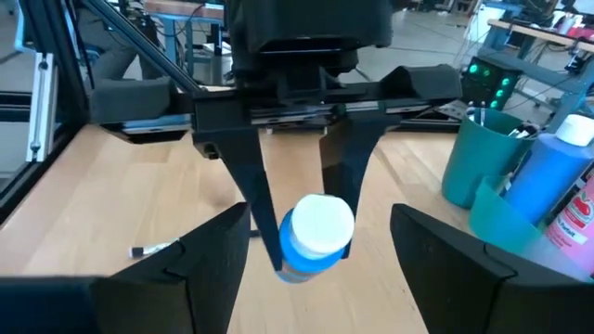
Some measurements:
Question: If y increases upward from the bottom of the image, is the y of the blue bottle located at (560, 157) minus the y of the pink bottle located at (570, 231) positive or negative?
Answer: positive

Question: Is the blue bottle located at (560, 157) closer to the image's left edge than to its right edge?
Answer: no

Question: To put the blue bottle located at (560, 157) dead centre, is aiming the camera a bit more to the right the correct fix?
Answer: yes

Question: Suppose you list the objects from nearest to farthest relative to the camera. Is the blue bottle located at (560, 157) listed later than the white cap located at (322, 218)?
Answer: yes

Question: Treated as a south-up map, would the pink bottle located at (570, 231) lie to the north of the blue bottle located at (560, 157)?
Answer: yes

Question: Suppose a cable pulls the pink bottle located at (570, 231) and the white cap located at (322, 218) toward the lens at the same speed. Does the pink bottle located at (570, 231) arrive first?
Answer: no

